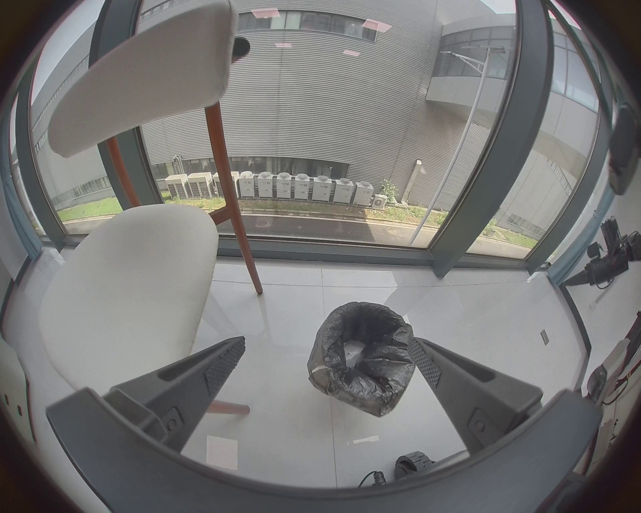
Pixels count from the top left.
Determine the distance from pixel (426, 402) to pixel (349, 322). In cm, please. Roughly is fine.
47
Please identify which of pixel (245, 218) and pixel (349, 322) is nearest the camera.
pixel (349, 322)
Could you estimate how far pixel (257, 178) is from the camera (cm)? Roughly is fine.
59
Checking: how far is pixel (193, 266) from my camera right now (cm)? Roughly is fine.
20
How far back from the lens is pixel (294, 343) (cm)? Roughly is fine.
55
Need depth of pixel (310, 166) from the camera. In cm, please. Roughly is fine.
58
